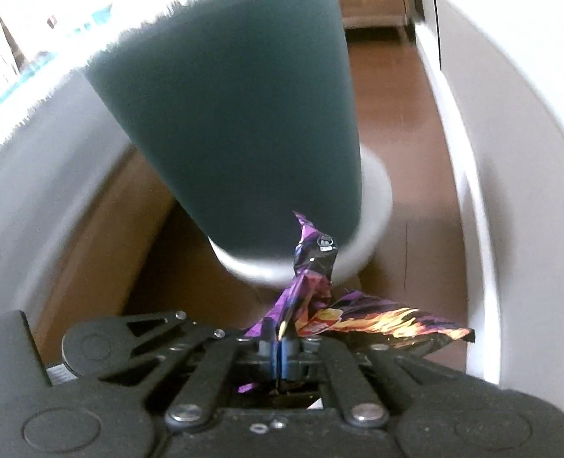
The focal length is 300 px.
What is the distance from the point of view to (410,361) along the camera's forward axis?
3.13 inches

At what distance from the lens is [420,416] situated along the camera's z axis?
0.162 ft

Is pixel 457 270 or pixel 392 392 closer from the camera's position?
pixel 392 392

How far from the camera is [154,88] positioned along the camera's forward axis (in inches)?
9.13

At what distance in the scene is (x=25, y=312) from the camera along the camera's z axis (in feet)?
0.970

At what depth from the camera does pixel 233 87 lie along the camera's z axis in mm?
238

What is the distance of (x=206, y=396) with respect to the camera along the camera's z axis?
0.060m

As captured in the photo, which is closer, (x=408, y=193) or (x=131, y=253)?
(x=131, y=253)

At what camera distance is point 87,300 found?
14.83 inches

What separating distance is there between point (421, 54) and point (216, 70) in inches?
38.44

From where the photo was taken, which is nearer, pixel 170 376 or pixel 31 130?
pixel 170 376

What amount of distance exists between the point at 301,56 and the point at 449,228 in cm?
44.9

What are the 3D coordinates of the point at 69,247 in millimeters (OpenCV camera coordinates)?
(-307, 20, 370)

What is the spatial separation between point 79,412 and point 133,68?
256mm

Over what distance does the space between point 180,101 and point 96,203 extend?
0.268 m

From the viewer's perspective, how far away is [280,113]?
10.37 inches

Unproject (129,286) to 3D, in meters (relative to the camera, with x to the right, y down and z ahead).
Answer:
(-0.248, 0.090, 0.453)
